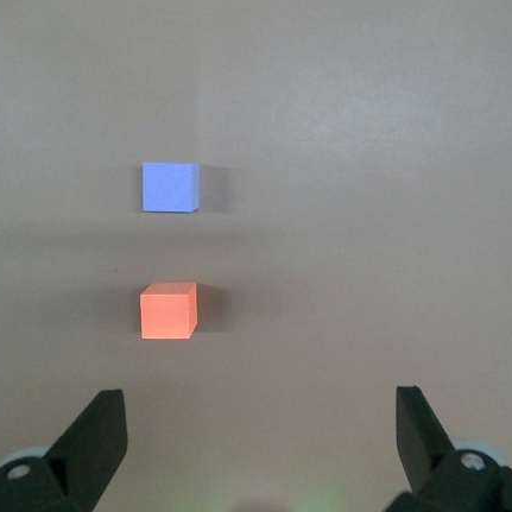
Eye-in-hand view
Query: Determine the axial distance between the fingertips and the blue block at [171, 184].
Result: 422 millimeters
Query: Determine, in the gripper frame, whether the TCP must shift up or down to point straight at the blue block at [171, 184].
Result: up
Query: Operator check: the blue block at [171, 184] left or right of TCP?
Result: left
